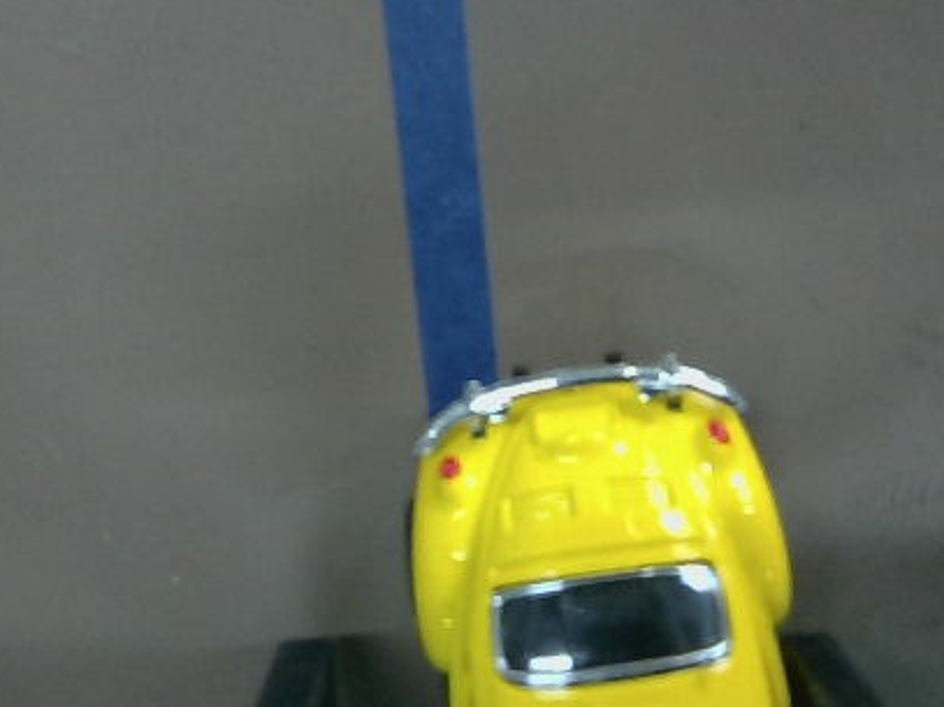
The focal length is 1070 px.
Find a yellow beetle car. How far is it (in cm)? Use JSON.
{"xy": [601, 566], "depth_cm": 11.7}
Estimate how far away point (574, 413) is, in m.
0.125
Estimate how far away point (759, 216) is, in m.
0.139
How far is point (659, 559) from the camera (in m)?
0.117
